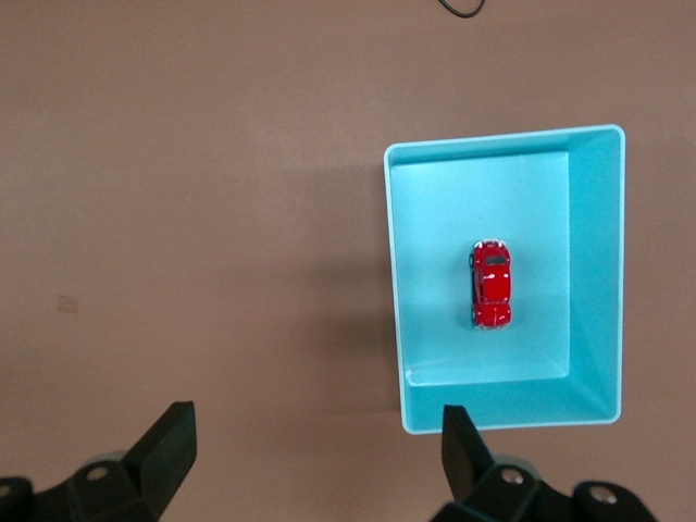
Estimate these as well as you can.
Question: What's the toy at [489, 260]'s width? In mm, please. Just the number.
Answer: 45

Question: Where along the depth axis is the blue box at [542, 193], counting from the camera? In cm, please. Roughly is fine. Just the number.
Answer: 53

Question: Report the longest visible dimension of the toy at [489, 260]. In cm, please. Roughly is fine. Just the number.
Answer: 11

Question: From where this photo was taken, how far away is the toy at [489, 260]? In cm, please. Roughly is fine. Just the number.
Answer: 51

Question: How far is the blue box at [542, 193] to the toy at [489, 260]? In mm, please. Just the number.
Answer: 115

